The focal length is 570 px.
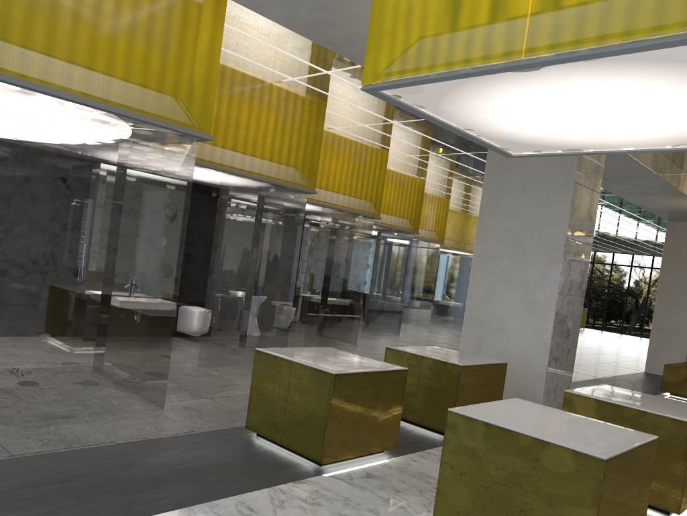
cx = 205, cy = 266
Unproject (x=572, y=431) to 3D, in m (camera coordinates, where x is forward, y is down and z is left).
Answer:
(5.16, 1.48, -3.31)

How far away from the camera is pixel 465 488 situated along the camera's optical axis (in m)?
5.22

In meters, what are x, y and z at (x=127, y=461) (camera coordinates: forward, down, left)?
(6.11, 2.07, 0.82)

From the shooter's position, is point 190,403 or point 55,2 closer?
point 55,2

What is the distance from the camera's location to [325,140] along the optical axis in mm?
15173

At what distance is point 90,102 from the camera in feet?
22.3

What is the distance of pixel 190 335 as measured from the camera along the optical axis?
1492cm

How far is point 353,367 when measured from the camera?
6.91 meters

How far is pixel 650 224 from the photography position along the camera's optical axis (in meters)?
25.4

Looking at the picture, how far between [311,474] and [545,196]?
7.43 metres

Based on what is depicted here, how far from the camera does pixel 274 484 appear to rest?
6004 mm

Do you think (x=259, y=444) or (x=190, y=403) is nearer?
(x=259, y=444)

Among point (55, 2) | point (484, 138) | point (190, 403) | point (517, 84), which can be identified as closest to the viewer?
point (517, 84)

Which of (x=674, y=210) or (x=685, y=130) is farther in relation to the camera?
(x=674, y=210)

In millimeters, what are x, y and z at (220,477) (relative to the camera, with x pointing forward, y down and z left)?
(5997, 2203, -160)

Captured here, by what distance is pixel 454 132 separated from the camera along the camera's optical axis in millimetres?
6891

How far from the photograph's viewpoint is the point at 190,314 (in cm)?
1417

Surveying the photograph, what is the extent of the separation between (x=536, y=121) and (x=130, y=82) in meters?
4.64

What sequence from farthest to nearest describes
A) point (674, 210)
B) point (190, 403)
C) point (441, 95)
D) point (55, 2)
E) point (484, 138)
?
point (674, 210) > point (190, 403) > point (484, 138) > point (55, 2) > point (441, 95)

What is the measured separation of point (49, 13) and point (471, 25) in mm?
4354

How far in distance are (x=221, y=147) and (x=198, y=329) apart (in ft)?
16.3

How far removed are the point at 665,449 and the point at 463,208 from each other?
77.4ft

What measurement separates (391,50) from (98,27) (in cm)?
340
